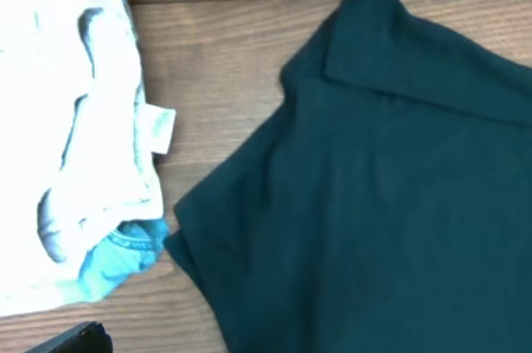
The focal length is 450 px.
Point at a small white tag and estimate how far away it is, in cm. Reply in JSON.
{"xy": [156, 117], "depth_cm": 36.5}
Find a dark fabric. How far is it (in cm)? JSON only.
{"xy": [457, 213], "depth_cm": 42.7}
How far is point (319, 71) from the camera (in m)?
0.438
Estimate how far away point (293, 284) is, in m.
0.407
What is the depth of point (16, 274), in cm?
31.1
